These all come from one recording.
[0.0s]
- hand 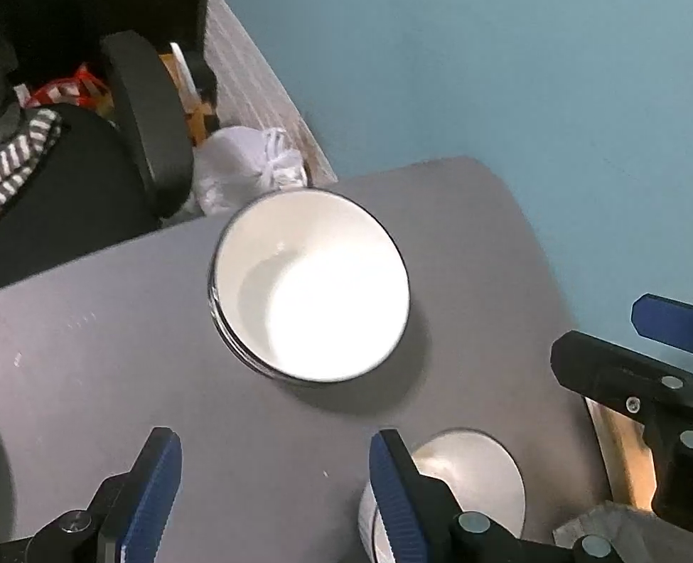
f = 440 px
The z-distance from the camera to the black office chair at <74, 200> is 49.4cm.
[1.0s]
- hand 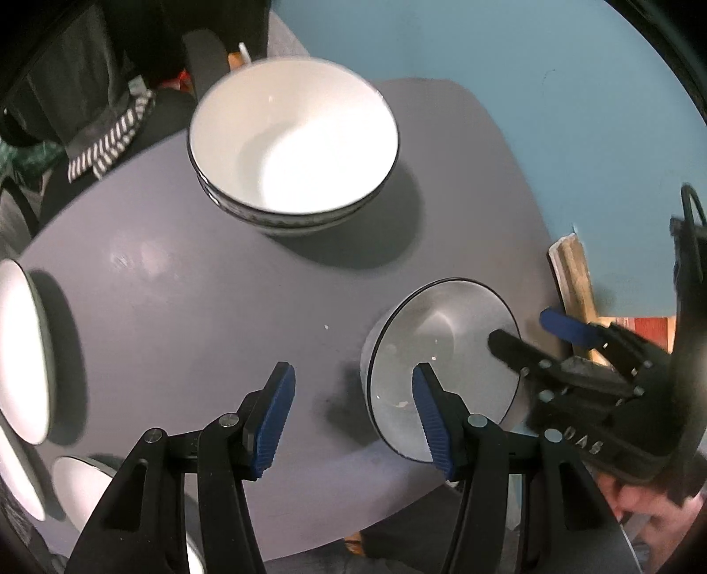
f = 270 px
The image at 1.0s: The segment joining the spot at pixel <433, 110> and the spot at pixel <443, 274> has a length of 17.2cm.
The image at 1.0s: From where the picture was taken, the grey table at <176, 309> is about 16.2cm away.
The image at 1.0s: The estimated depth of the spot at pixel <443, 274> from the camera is 21.0cm.
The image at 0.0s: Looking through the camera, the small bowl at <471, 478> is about 24.6cm away.
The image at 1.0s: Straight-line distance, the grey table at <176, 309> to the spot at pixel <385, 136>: 17.4cm.
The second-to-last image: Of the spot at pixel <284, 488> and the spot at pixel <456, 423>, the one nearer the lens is the spot at pixel <284, 488>.
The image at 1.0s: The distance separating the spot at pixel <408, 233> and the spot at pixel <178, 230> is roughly 17.4cm.
